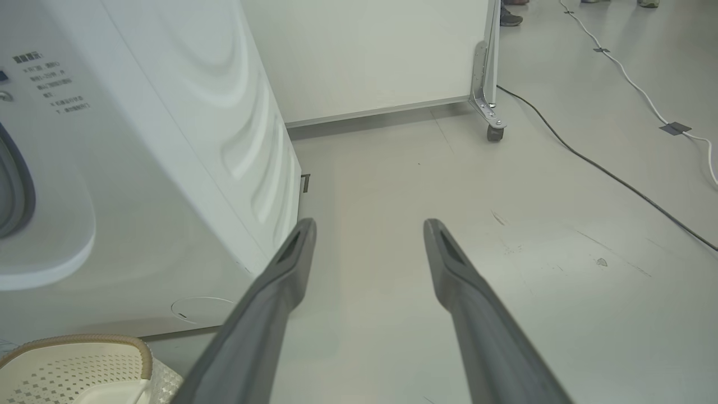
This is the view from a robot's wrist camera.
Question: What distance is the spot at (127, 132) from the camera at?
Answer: 23.3 cm.

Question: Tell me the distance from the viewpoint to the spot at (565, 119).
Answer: 85.8 cm.

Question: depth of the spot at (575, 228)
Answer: 57.6 cm.

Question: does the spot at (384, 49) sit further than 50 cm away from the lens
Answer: Yes.

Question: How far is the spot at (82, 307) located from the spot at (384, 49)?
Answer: 86.3 cm.

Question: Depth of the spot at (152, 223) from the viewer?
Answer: 30.9 cm.

